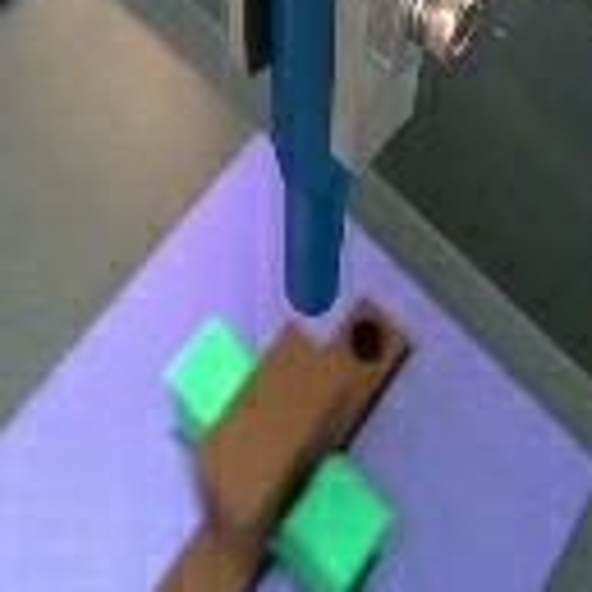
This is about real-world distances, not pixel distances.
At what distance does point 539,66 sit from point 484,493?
16.9 centimetres

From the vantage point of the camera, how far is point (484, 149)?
0.419 metres

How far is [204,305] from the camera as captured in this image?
0.382 metres

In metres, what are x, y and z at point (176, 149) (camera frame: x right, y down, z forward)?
(-0.081, -0.075, 0.482)

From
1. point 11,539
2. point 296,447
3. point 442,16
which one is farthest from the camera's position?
point 11,539

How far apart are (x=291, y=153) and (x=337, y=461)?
0.163 meters

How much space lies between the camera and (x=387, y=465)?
1.171 ft

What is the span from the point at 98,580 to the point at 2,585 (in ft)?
0.144

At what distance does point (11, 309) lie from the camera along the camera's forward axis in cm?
43.7

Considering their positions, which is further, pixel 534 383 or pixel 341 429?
pixel 534 383

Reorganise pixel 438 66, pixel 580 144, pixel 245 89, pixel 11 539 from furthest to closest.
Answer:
pixel 245 89
pixel 438 66
pixel 580 144
pixel 11 539

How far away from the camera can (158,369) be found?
1.212 feet

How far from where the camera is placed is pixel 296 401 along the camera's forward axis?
0.927ft

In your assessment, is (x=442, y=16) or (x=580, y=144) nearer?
(x=442, y=16)

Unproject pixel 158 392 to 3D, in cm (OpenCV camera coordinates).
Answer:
(-7.0, 3.6, 36.5)

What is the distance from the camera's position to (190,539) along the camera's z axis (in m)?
0.332

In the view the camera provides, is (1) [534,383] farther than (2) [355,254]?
Yes

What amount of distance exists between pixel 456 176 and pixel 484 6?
8.1 cm

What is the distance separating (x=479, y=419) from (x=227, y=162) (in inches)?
8.36

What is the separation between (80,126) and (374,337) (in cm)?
24.1

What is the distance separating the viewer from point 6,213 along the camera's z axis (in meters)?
0.459

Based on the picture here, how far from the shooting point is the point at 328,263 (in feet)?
0.605

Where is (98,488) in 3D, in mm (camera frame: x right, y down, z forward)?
(-95, 69, 348)
